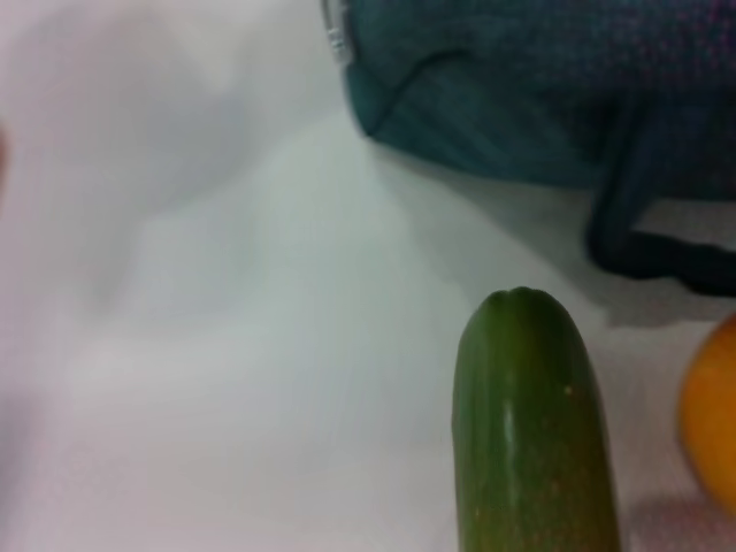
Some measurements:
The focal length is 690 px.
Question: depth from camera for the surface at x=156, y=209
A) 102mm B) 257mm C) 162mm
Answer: B

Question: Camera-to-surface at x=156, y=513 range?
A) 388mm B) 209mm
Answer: B

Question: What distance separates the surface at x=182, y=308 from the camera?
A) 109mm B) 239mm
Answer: B

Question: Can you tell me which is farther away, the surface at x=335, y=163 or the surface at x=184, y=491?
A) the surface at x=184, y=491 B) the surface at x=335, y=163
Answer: B

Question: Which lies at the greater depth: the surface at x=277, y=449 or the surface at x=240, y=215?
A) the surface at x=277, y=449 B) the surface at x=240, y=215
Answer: B

